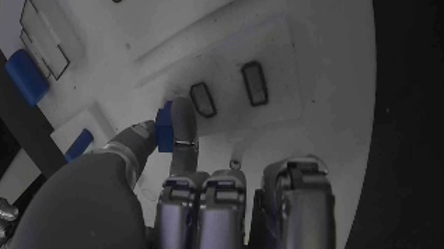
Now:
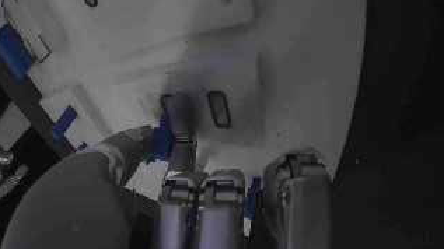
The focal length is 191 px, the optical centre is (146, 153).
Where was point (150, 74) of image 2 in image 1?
[179, 65]
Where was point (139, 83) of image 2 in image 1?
[167, 78]
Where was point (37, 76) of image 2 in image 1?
[49, 106]
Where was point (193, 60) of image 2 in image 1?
[224, 39]
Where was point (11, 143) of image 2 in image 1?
[17, 196]
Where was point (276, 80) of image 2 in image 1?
[305, 40]
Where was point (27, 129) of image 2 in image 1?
[35, 179]
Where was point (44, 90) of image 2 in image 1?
[55, 122]
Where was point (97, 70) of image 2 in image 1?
[117, 81]
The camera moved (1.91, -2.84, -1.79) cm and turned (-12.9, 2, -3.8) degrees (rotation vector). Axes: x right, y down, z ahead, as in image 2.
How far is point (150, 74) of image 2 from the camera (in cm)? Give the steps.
Same point in image 1: (179, 65)
Lens distortion: too large to triangulate
Estimated depth ≈ 12.6 cm
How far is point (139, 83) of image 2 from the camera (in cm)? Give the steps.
Same point in image 1: (167, 78)
Lens distortion: too large to triangulate
Estimated depth ≈ 13.6 cm
